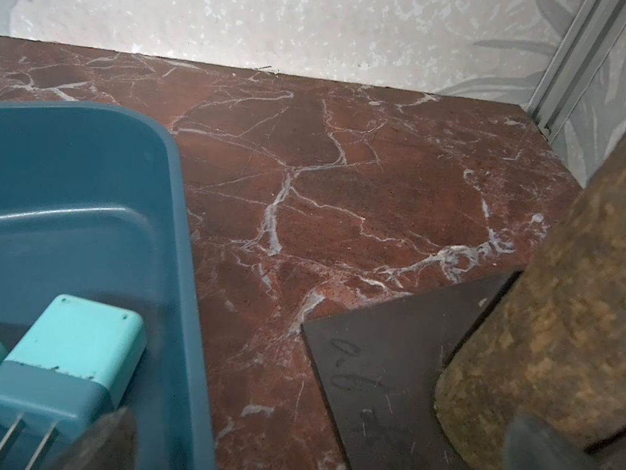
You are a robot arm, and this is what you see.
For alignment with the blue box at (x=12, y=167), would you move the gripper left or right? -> Left
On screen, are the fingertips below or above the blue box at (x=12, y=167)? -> Below
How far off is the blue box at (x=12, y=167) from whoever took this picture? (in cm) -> 21.2 centimeters
